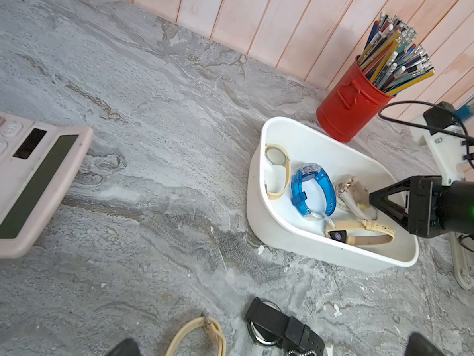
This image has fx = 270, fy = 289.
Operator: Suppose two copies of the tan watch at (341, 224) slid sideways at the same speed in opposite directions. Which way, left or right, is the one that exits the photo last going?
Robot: left
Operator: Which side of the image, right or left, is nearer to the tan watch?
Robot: right
